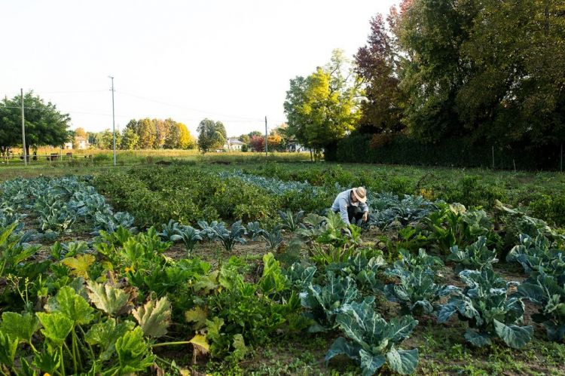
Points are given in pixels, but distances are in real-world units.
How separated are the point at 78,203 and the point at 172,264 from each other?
5.24 m

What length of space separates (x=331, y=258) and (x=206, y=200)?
5.99 m

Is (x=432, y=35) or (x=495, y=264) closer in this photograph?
(x=495, y=264)

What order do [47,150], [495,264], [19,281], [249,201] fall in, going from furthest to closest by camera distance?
[47,150] → [249,201] → [495,264] → [19,281]

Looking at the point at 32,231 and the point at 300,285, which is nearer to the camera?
the point at 300,285

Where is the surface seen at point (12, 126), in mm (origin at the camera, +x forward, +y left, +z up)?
(40969, 28076, 6422)

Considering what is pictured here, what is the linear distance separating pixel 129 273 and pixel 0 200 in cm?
888

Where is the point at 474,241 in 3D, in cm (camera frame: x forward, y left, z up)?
(557, -271, -76)

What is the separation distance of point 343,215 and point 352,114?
36.3m

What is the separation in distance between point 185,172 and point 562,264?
559 inches

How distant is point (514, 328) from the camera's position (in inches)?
116

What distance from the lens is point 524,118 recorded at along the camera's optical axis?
738 inches

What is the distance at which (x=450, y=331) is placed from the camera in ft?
10.9

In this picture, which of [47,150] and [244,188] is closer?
[244,188]

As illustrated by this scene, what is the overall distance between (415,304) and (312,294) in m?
0.90

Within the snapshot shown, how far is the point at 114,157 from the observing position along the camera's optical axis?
1340 inches

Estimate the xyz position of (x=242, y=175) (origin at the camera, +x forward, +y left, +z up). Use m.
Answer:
(17.06, 1.74, 0.52)

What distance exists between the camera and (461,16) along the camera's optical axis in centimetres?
2269

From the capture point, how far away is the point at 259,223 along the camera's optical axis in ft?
23.1

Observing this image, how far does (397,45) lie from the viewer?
1293 inches

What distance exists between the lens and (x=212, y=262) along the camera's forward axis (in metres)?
5.26

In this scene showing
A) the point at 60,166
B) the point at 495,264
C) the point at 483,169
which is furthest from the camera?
the point at 60,166

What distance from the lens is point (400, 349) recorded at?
108 inches
